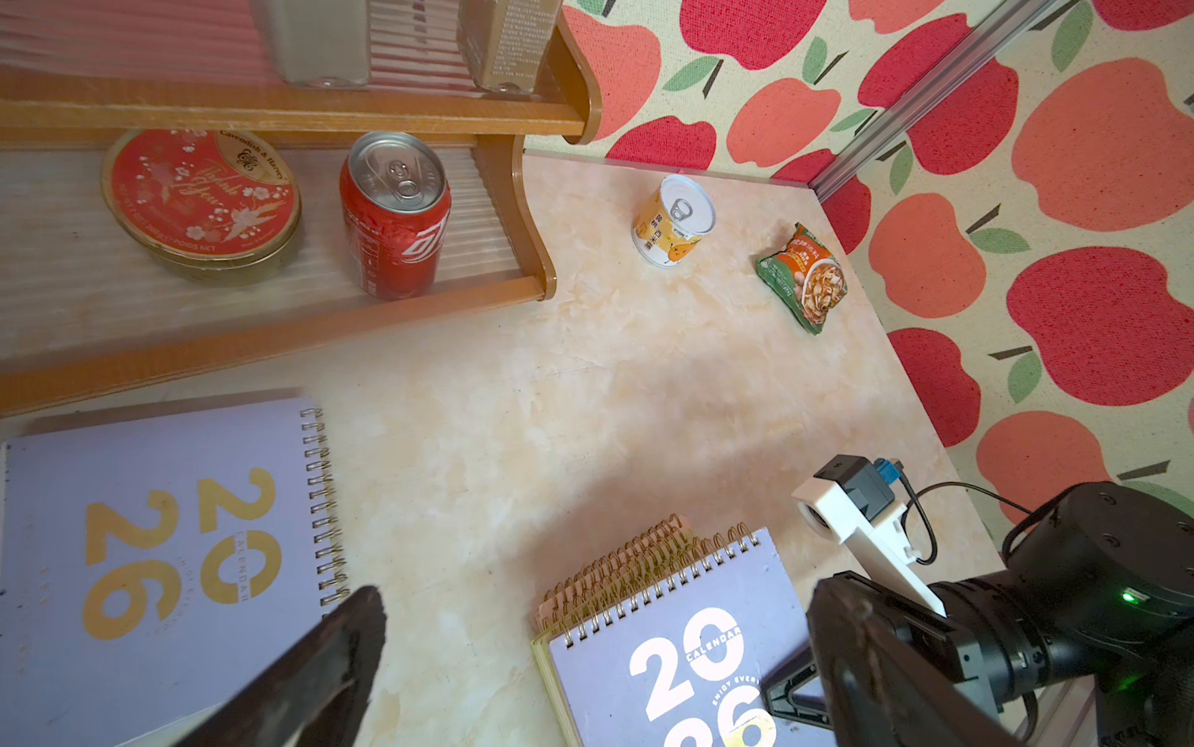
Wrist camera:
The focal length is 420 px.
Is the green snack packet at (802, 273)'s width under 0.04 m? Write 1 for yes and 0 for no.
0
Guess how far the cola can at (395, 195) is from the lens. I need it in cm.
approximately 24.6 cm
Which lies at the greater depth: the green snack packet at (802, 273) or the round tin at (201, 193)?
the green snack packet
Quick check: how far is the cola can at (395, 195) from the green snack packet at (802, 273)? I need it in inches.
approximately 20.0 in
